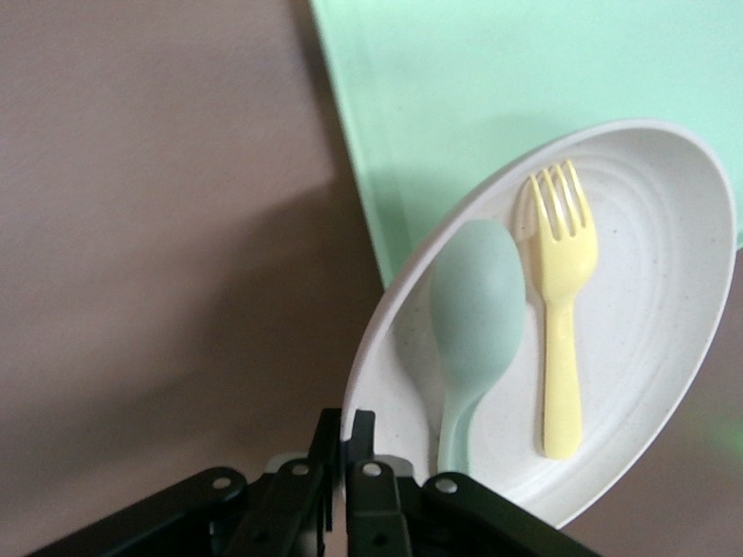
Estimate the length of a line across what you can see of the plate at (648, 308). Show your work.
Physical span ≈ 14.3 cm
Edges: (471, 451), (664, 122)
Apparent span = sqrt((664 - 471)^2 + (451 - 122)^2) = 381 px
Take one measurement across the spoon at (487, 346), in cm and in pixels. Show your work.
Physical span ≈ 2.9 cm
Edges: (438, 346), (518, 346)
Apparent span = 518 - 438 = 80 px
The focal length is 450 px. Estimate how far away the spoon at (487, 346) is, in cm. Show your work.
Depth = focal length * physical span / apparent span = 450 * 2.9 / 80 = 16.3 cm
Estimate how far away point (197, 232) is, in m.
0.193
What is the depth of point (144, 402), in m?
0.203
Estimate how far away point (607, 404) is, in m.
0.222
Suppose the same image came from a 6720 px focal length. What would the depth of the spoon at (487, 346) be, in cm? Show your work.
Depth = focal length * physical span / apparent span = 6720 * 2.9 / 80 = 243.6 cm
